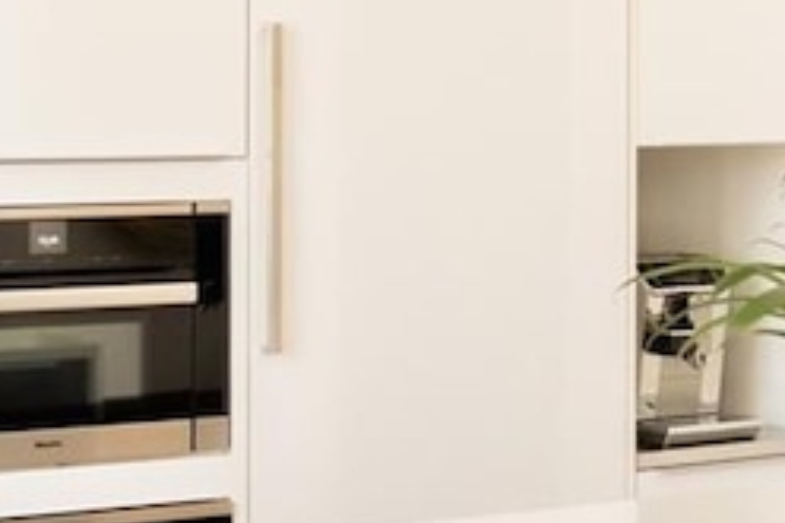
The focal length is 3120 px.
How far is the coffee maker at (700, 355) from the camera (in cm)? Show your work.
Opposite edges: (677, 258), (698, 449)
Actual size ≈ 34.0 cm
Apparent size = √((698 - 677)² + (449 - 258)²) = 192 px
Distance = focal length · actual size / apparent size = 3120 · 34.0 / 192 = 552.5 cm
